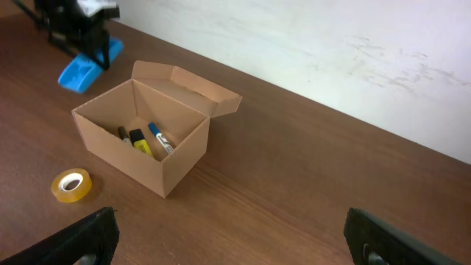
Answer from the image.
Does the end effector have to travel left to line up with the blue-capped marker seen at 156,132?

Yes

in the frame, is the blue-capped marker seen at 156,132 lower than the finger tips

No

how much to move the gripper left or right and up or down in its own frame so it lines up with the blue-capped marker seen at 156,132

Left by 16.7 cm and down by 14.2 cm

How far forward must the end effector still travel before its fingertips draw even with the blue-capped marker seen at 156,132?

39.1 cm

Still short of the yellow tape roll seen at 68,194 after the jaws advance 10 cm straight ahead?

Yes

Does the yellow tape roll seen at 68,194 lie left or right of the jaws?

Left

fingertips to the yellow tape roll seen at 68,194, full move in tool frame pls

Left by 26.8 cm, down by 18.0 cm and forward by 23.1 cm

